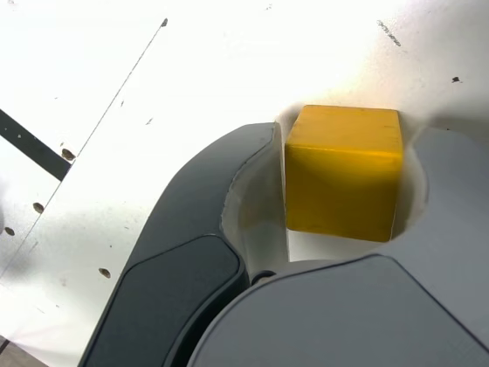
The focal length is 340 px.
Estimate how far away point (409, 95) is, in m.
0.141
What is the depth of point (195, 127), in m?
0.174
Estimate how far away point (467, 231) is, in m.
0.066
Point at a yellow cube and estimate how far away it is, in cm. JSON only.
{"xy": [344, 152], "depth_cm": 11.2}
